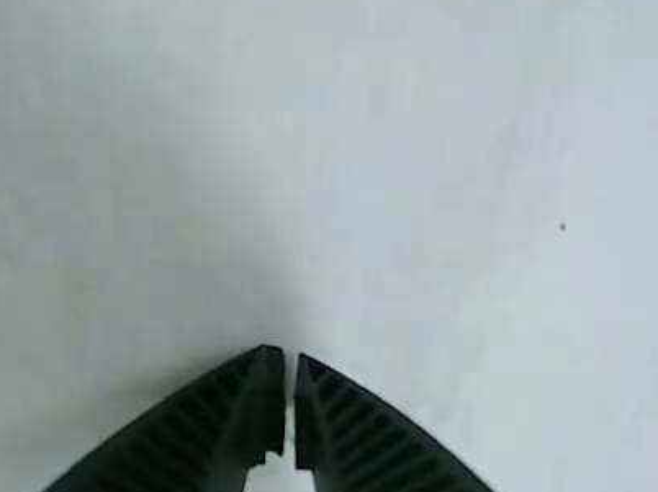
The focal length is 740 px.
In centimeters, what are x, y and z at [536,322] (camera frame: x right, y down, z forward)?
(3.7, 1.4, 13.0)

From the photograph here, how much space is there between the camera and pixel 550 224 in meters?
0.128

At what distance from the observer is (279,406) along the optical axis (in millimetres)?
120

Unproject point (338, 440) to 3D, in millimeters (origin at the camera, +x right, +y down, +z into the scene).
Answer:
(1, 28, 103)

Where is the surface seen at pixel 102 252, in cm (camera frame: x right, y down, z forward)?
(-3.5, 0.1, 11.5)

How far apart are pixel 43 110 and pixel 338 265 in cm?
5.1

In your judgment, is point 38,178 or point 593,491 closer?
point 38,178

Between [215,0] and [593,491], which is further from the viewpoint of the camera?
[593,491]

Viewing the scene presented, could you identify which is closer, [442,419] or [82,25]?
[82,25]

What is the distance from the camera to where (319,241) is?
0.121m

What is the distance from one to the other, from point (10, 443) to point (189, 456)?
0.120 ft

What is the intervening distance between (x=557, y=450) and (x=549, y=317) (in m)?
0.026

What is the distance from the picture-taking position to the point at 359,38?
11.7cm

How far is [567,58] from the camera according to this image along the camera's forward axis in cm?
12.4

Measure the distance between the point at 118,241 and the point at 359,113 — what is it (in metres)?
0.043

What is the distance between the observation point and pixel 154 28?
0.365ft

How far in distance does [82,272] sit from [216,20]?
44 millimetres

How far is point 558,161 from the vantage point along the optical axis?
0.414 feet

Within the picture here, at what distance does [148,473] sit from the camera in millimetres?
96

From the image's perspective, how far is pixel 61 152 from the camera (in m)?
0.112

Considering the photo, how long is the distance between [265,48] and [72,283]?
0.047m
